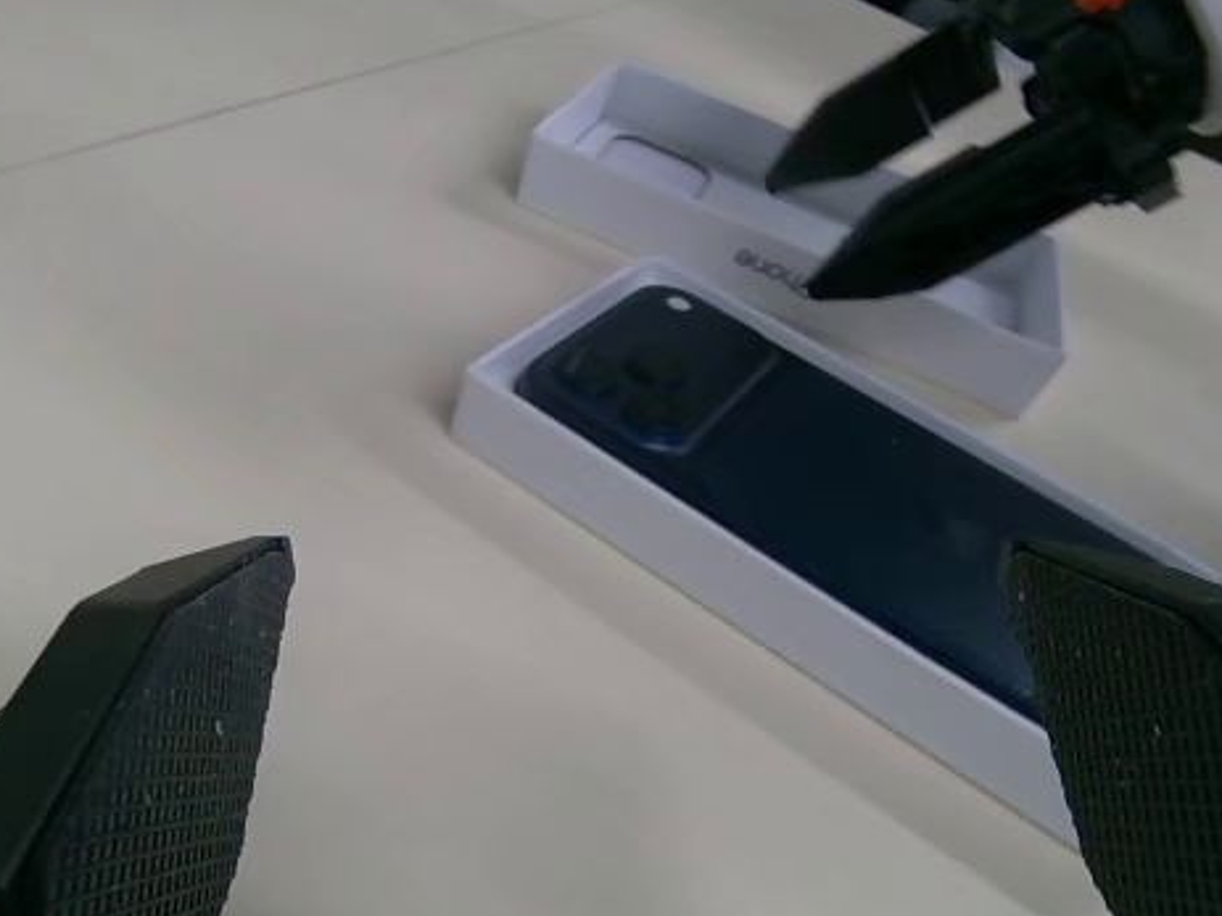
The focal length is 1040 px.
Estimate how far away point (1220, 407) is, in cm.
36.3
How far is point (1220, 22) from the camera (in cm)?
23.4
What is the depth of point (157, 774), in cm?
7.0
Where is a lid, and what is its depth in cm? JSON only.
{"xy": [640, 117], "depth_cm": 38.7}
